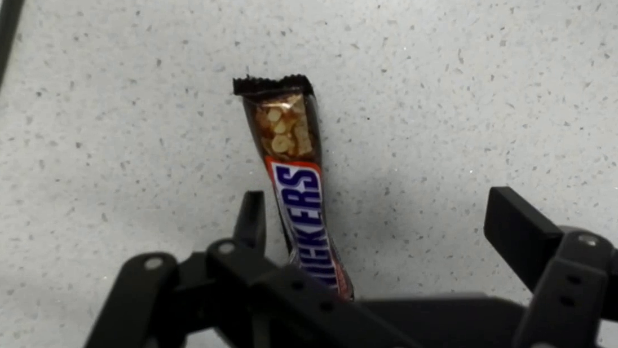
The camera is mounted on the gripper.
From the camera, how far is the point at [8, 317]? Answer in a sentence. Relative to the camera, the point at [8, 317] sits at a depth of 20.9 centimetres.
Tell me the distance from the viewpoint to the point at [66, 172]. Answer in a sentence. The picture puts the point at [66, 172] at a depth of 19.1 centimetres.
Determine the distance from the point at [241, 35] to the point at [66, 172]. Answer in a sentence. Measured point to point, the point at [241, 35] and the point at [66, 172] are 10.4 centimetres apart.
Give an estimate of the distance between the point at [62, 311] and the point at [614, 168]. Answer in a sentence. The straight-line distance between the point at [62, 311] and the point at [614, 168] is 30.5 centimetres.
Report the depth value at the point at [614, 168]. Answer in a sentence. The estimated depth of the point at [614, 168] from the camera is 23.2 centimetres.
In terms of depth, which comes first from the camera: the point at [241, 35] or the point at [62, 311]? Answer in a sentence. When the point at [241, 35] and the point at [62, 311] are compared by distance to the camera, the closer is the point at [241, 35].
